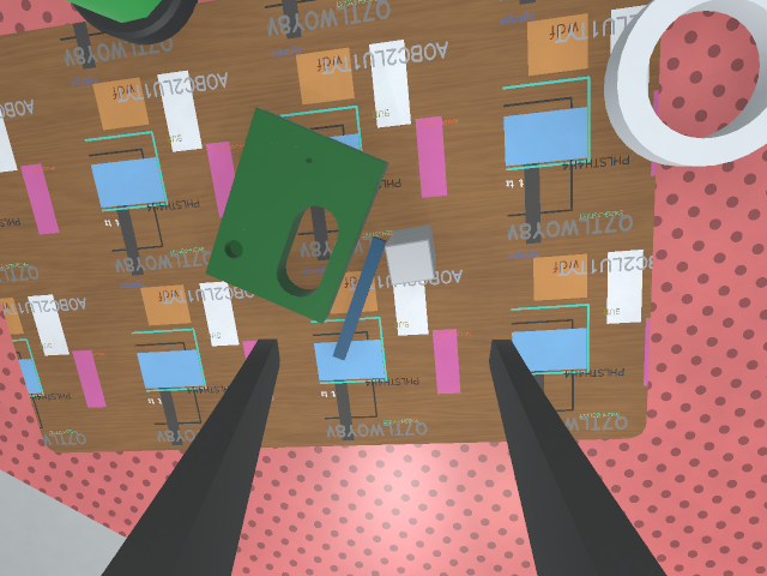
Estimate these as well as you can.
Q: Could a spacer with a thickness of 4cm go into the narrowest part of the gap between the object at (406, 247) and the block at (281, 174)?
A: No.
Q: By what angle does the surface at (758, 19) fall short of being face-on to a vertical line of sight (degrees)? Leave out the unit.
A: 90
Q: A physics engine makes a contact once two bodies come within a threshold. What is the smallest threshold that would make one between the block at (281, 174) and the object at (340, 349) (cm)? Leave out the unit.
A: 1
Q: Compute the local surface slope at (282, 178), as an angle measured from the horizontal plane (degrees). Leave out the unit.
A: 0
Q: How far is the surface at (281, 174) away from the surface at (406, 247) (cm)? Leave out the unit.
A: 11
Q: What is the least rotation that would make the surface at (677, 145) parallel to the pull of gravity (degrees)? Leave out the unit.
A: 90
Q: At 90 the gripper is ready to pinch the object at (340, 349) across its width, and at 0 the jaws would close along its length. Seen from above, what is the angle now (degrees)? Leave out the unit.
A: 71
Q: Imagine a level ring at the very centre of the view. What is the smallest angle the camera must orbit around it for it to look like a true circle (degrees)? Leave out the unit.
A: 16
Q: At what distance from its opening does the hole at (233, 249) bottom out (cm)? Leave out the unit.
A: 1
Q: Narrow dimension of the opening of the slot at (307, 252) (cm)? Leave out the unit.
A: 3
